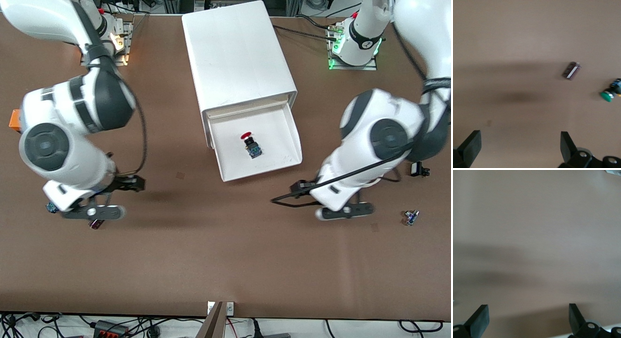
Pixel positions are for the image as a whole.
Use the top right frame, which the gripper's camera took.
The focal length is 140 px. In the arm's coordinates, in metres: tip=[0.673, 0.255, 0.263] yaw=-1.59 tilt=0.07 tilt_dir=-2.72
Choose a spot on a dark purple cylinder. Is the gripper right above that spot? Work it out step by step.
Dark purple cylinder: pixel (571, 70)
Where the gripper would land: (524, 88)
Error right in the image: about 0.140 m
Error up in the image: about 0.055 m
Image right, in the arm's axes = (cos(yaw), sin(yaw)) = (cos(-1.59), sin(-1.59)) = (-0.019, -1.000)
Image up, in the arm's axes = (-sin(yaw), cos(yaw)) = (1.000, -0.019)
Move = error right * image right + error up * image up = 0.140 * (-0.019, -1.000) + 0.055 * (1.000, -0.019) = (0.052, -0.141) m
New position = tip + move = (0.673, 0.255) + (0.052, -0.141) = (0.725, 0.114) m
Length of the move = sqrt(0.052^2 + (-0.141)^2) = 0.150 m
Lined up (within 0.02 m)? 0.150 >= 0.02, so no
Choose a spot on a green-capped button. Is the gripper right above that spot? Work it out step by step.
Green-capped button: pixel (614, 90)
Where the gripper would land: (524, 88)
Error right in the image: about 0.280 m
Error up in the image: about -0.010 m
Image right, in the arm's axes = (cos(yaw), sin(yaw)) = (cos(-1.59), sin(-1.59)) = (-0.019, -1.000)
Image up, in the arm's axes = (-sin(yaw), cos(yaw)) = (1.000, -0.019)
Move = error right * image right + error up * image up = 0.280 * (-0.019, -1.000) + (-0.010) * (1.000, -0.019) = (-0.015, -0.280) m
New position = tip + move = (0.673, 0.255) + (-0.015, -0.280) = (0.658, -0.025) m
Length of the move = sqrt((-0.015)^2 + (-0.280)^2) = 0.280 m
Lined up (within 0.02 m)? 0.280 >= 0.02, so no
